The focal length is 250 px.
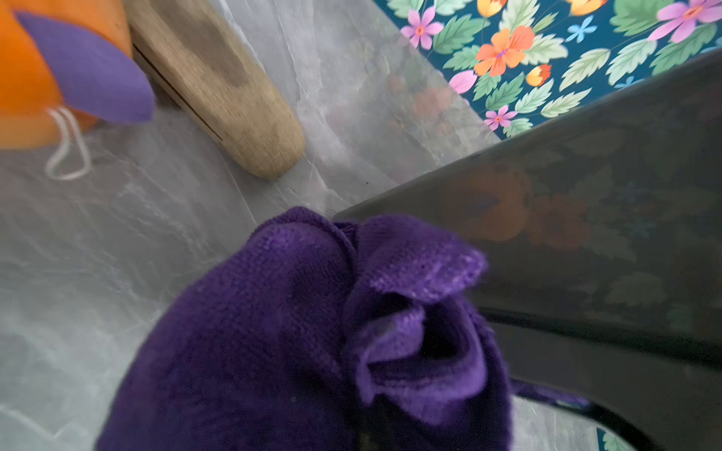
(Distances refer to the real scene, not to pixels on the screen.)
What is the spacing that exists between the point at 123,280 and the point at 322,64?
0.845ft

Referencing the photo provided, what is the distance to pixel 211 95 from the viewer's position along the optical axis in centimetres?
16.8

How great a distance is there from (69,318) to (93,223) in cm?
5.0

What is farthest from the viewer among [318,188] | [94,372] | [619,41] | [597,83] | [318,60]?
[597,83]

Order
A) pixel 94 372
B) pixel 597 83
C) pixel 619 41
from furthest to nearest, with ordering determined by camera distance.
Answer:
1. pixel 597 83
2. pixel 619 41
3. pixel 94 372

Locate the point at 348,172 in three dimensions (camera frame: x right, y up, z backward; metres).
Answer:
(-0.001, 0.055, -0.273)

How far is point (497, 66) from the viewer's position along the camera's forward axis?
417 mm

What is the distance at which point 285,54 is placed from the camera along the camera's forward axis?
0.825 feet

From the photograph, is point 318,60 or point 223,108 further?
point 318,60

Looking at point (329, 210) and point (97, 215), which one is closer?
point (97, 215)

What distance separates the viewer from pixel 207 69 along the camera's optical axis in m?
0.17

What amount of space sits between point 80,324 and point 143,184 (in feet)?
0.27

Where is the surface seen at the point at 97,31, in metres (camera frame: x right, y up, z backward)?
(-0.103, 0.075, -0.103)

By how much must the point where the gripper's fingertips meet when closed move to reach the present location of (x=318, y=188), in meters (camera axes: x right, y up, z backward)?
(-0.030, 0.086, -0.151)

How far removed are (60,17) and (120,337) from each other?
0.480 feet

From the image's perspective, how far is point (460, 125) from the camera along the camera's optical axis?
1.457ft

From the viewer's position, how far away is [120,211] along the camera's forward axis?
15.7cm

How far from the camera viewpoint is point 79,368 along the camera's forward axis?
13.5 centimetres

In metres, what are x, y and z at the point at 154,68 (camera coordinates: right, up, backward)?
(-0.129, 0.099, -0.167)

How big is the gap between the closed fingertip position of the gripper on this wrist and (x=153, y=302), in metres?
0.14

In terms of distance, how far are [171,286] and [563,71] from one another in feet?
1.95

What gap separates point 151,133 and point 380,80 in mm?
269

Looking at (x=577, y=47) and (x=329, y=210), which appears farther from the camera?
(x=577, y=47)

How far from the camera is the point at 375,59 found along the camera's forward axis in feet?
1.10

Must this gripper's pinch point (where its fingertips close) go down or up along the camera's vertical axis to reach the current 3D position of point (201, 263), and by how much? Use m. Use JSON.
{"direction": "up", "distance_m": 0.026}

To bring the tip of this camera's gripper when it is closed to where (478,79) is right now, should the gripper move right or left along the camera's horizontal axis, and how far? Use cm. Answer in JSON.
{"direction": "right", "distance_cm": 22.7}

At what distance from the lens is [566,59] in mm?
393
